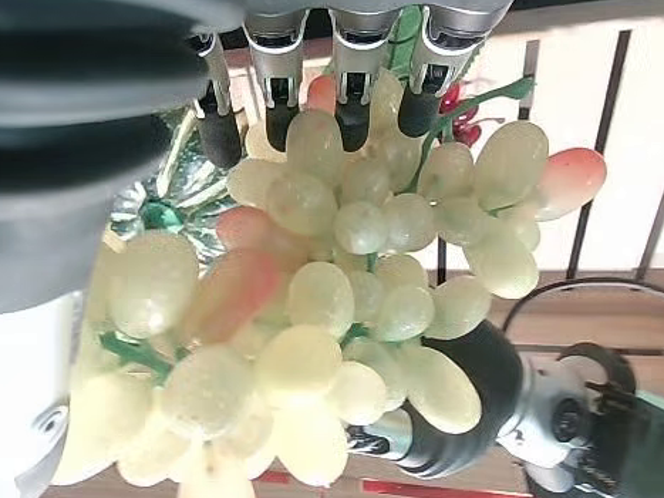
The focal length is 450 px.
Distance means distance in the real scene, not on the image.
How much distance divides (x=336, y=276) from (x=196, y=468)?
6.9 centimetres

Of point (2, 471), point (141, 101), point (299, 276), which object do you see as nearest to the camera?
point (141, 101)

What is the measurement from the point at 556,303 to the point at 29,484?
24.06 inches

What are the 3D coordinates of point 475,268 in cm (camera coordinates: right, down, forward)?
(5.6, 0.8, 18.1)

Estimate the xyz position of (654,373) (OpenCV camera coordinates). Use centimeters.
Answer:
(35.4, 13.7, 51.9)

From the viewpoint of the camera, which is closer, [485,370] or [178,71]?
[178,71]

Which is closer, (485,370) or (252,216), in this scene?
(252,216)

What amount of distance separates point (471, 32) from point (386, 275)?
8.4 cm

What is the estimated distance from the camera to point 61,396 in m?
0.082

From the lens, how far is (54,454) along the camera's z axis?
0.309 ft

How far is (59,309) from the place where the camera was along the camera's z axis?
67 millimetres

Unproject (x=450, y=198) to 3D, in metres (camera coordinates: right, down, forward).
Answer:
(0.046, -0.020, 0.179)

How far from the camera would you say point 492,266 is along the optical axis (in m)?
0.175

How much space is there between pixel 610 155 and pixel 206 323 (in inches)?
19.01

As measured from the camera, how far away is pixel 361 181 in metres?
0.163

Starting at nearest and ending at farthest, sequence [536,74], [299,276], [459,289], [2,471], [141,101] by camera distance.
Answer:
[141,101] < [2,471] < [299,276] < [459,289] < [536,74]

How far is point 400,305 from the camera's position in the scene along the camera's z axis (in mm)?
166

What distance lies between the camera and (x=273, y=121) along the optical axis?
0.167 meters

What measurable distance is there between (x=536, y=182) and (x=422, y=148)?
4.5 cm

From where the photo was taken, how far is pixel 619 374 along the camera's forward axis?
21.6 centimetres

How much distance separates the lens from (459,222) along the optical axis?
0.177 metres

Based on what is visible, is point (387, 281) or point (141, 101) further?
point (387, 281)
